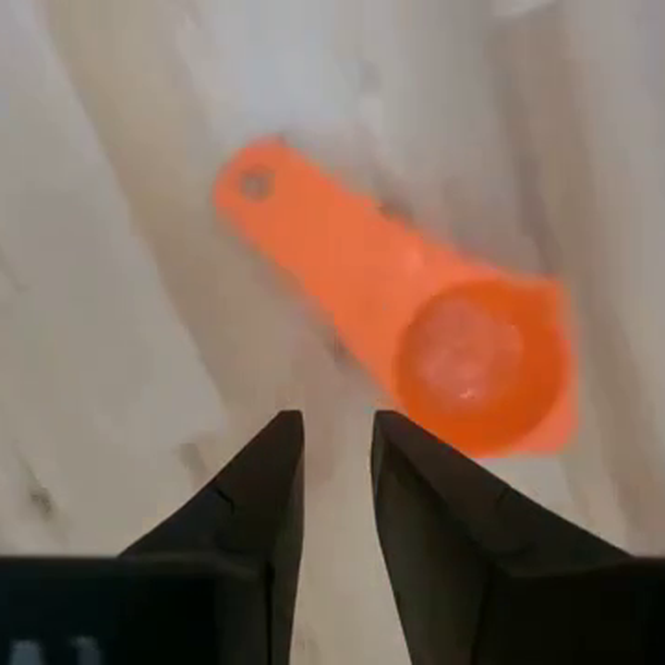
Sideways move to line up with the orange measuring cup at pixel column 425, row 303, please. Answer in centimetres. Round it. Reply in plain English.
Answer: The lateral move that lines the hand up with the orange measuring cup at pixel column 425, row 303 is 3 centimetres right.
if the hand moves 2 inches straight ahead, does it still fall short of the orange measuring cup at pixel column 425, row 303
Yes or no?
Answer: yes
